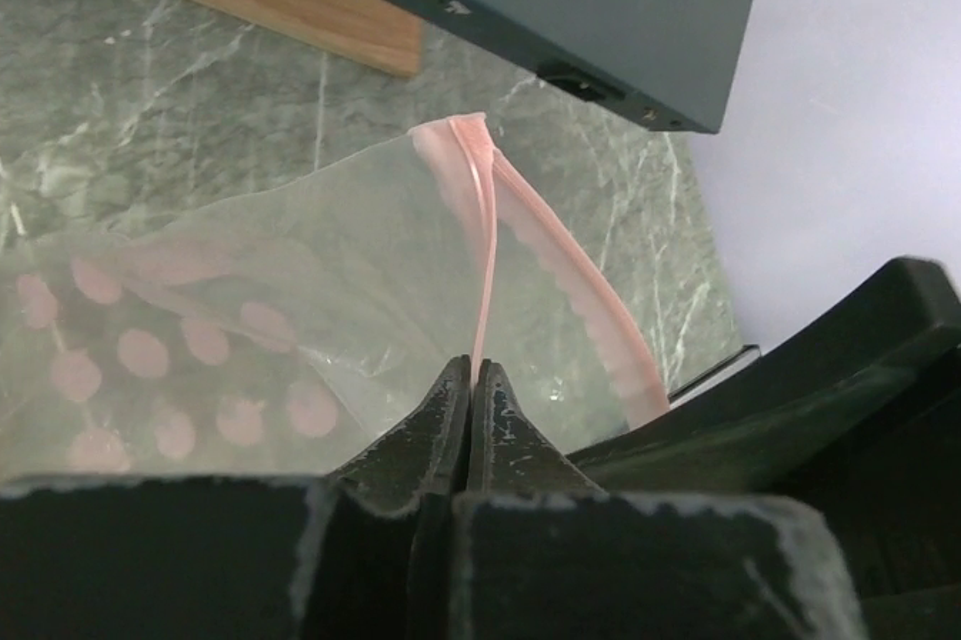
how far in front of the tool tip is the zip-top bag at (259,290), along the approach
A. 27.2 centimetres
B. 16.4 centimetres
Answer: B.
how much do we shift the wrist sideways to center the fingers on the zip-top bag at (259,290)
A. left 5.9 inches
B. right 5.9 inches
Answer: A.
